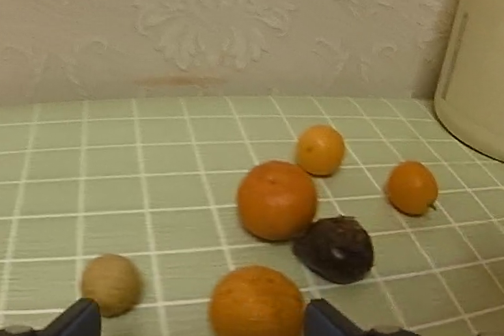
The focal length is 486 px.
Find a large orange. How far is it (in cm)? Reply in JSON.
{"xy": [257, 312], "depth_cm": 18.0}
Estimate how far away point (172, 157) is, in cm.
31.6
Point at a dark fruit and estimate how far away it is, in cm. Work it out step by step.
Pixel: (335, 250)
Edge pixels: (312, 224), (365, 278)
Size in pixels = √((365 − 312)² + (278 − 224)²) = 76 px
Actual size ≈ 3.8 cm
Distance = focal length × actual size / size in pixels = 486 × 3.8 / 76 = 24.3 cm
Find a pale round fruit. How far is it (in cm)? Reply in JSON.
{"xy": [111, 285], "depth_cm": 20.0}
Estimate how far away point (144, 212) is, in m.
0.271
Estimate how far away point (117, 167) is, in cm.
30.2
